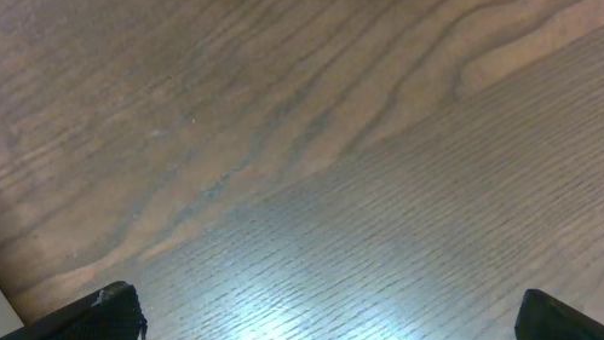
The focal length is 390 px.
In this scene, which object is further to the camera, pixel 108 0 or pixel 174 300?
pixel 174 300

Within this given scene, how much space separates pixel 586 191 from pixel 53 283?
0.343 m

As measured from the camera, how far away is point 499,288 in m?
0.249

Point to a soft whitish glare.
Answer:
(327, 321)

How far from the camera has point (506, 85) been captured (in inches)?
9.05

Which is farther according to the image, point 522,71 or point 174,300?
point 174,300

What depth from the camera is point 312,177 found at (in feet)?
0.790

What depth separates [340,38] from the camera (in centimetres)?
22.8

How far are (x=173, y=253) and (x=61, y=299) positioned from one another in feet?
0.260

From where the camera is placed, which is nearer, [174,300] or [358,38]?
[358,38]

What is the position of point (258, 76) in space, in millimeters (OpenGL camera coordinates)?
(-25, 55, -233)

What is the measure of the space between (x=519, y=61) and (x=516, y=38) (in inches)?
0.54

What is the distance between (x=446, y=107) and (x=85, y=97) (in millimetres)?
214

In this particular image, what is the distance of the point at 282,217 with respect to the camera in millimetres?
245

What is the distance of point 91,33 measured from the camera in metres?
0.232

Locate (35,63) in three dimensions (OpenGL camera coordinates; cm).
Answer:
(-15.4, 6.2, -23.5)

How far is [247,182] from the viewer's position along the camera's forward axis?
0.795ft

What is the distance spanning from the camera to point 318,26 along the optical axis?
22.8 centimetres
